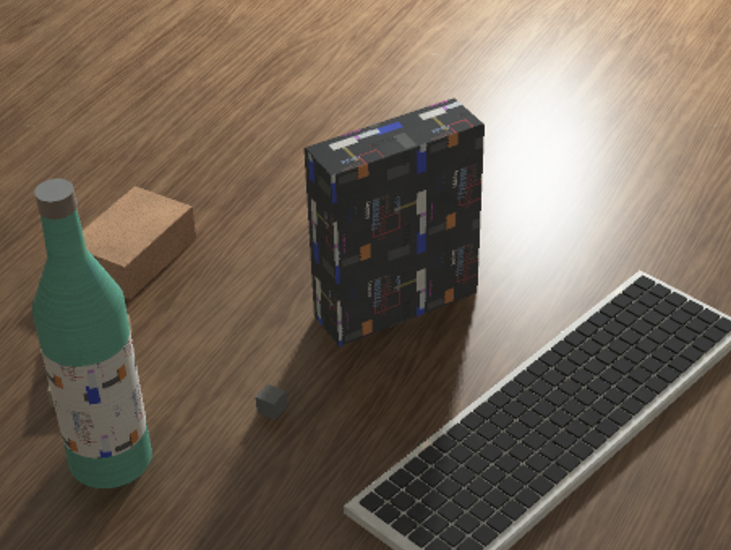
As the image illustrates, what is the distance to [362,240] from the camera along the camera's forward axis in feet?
4.30

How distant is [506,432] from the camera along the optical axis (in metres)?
1.26

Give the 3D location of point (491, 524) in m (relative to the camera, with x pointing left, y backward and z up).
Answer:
(-0.107, -1.177, -0.211)

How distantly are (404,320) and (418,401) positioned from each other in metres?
0.11

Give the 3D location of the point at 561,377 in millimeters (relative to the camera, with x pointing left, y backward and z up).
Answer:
(-184, -1315, -96)

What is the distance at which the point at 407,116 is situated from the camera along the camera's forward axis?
1.32 metres

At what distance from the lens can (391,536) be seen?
1.17 metres

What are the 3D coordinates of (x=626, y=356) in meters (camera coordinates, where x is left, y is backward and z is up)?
(-0.249, -1.335, -0.077)

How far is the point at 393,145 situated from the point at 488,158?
359mm

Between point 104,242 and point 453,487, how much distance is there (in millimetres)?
471

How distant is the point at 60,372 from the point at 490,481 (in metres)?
0.38

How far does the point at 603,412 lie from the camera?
50.29 inches

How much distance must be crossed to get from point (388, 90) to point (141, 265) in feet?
1.48

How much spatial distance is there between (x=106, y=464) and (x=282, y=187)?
1.549 feet

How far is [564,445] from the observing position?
124.7 cm

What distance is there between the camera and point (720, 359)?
53.15 inches

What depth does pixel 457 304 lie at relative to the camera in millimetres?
1425

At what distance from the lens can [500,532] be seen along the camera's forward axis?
1.17 m
